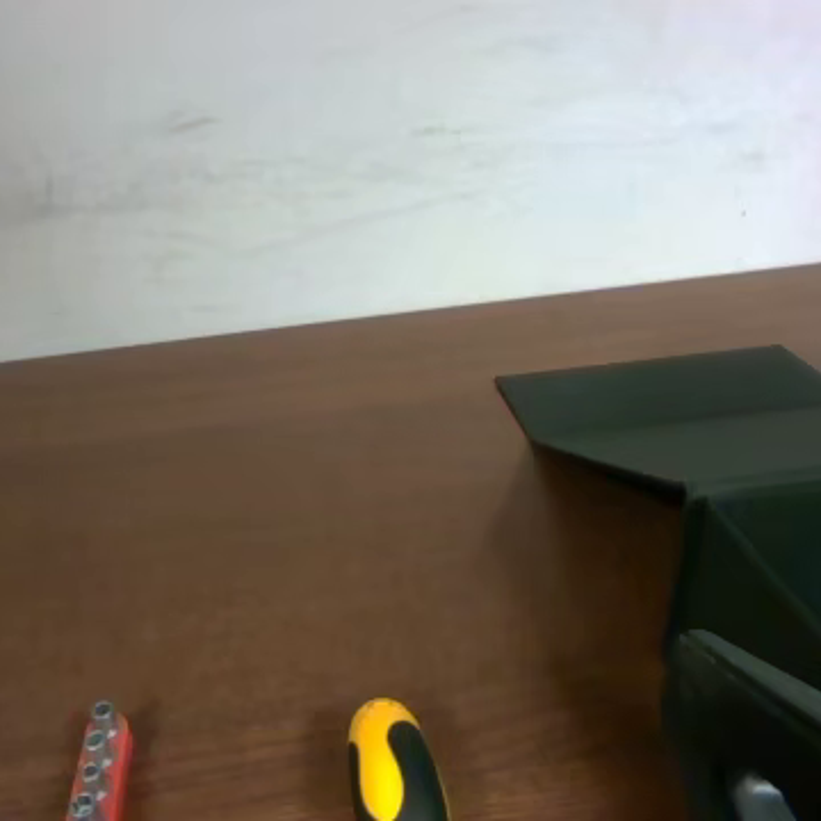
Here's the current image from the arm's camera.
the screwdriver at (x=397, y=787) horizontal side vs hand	right
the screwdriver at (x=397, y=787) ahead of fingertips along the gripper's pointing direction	9 centimetres
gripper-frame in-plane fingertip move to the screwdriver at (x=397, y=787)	right 3 centimetres, down 14 centimetres
